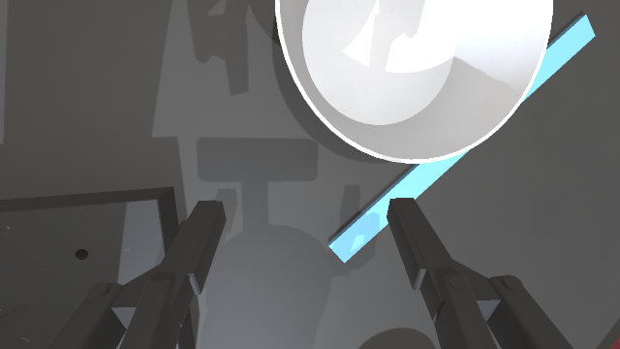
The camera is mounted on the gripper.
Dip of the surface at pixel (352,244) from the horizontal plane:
0 deg
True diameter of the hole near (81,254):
5 mm
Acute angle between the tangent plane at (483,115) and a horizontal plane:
70 deg
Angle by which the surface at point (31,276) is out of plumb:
90 deg
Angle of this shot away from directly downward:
15 deg
